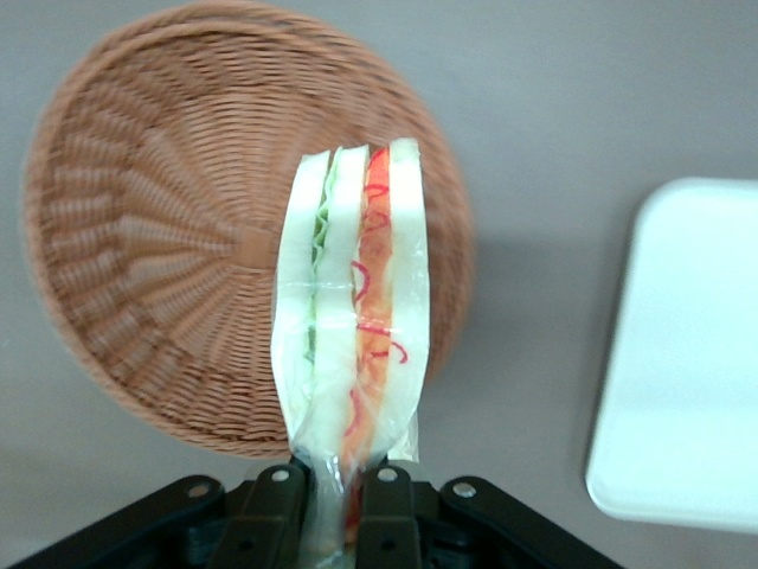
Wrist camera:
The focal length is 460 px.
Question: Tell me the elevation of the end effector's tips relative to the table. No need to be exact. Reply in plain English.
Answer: The tips are 193mm up.

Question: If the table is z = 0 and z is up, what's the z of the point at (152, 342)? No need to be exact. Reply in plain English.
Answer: Its height is 19mm.

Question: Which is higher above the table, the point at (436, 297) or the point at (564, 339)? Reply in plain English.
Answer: The point at (436, 297) is higher.

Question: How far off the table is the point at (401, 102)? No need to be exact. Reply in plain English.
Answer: Its height is 59mm.

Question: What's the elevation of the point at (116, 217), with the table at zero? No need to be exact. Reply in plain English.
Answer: It's 15mm up.

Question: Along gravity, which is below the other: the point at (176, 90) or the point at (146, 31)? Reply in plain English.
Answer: It's the point at (176, 90).

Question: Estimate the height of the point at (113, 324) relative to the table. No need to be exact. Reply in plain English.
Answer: It's 31mm up.

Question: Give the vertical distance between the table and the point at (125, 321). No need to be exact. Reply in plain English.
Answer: Its height is 25mm.

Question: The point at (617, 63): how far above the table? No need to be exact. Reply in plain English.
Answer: Its height is 0mm.

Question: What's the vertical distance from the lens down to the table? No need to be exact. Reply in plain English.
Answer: The camera is at 336mm.

